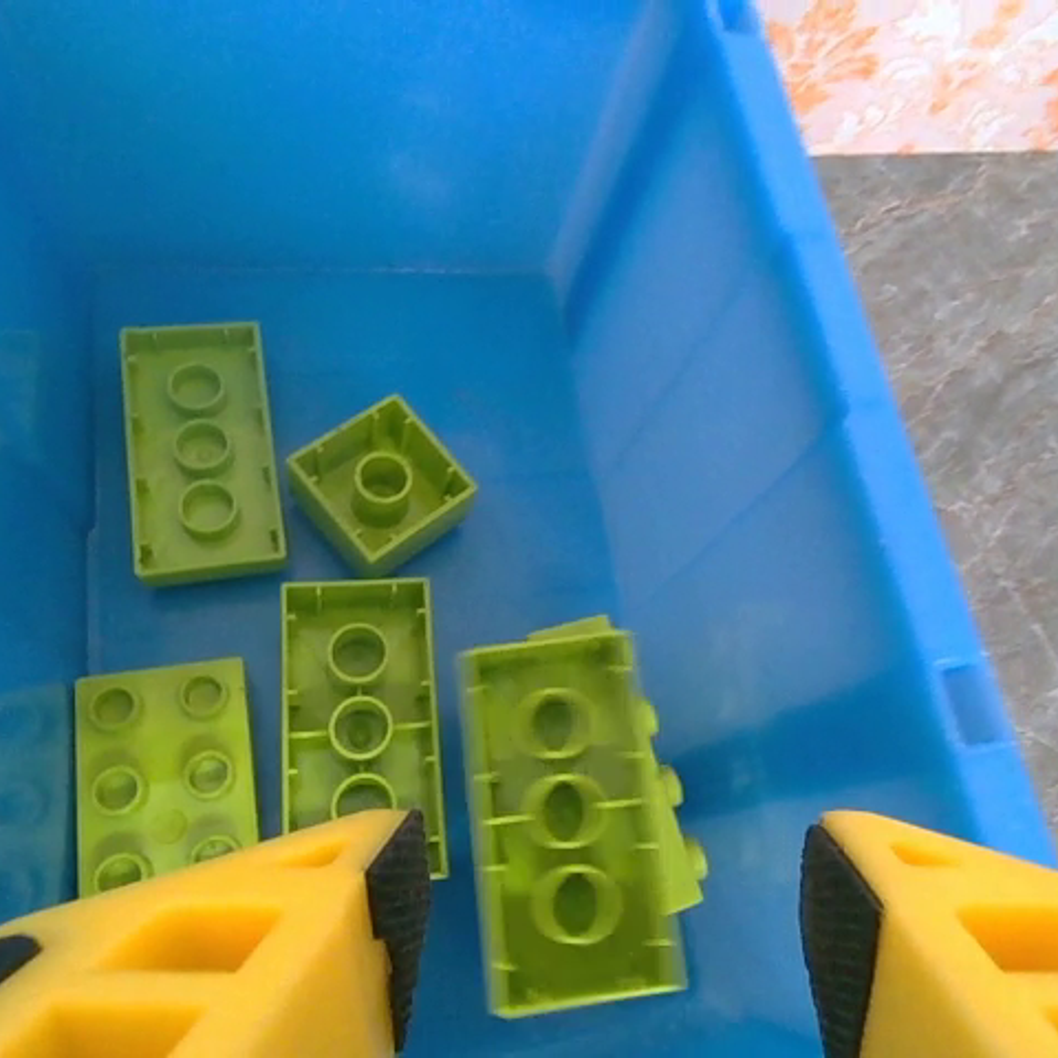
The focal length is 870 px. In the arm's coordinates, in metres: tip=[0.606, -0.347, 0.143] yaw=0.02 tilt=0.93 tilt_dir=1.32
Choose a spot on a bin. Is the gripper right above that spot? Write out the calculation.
Bin: pixel (534, 219)
Where the gripper would land: (481, 884)
Offset right in the image ≈ 0.007 m
Offset up in the image ≈ 0.172 m
Image right, in the arm's axes = (cos(yaw), sin(yaw)) = (cos(0.02), sin(0.02)) = (1.000, 0.020)
Image up, in the arm's axes = (-sin(yaw), cos(yaw)) = (-0.020, 1.000)
Move = offset right × image right + offset up × image up = 0.007 × (1.000, 0.020) + 0.172 × (-0.020, 1.000) = (0.004, 0.172) m
Target = tip + move = (0.606, -0.347) + (0.004, 0.172) = (0.610, -0.175) m
Distance to move = √(0.004² + 0.172²) = 0.172 m
Lined up (within 0.02 m)? 0.172 ≥ 0.02, so no
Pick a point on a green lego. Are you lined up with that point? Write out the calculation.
Green lego: pixel (166, 803)
Where the gripper would land: (481, 884)
Offset right in the image ≈ -0.060 m
Offset up in the image ≈ 0.015 m
Image right, in the arm's axes = (cos(yaw), sin(yaw)) = (cos(0.02), sin(0.02)) = (1.000, 0.020)
Image up, in the arm's axes = (-sin(yaw), cos(yaw)) = (-0.020, 1.000)
Move = offset right × image right + offset up × image up = -0.060 × (1.000, 0.020) + 0.015 × (-0.020, 1.000) = (-0.060, 0.014) m
Target = tip + move = (0.606, -0.347) + (-0.060, 0.014) = (0.546, -0.333) m
Distance to move = √((-0.060)² + 0.014²) = 0.062 m
Lined up (within 0.02 m)? 0.062 ≥ 0.02, so no
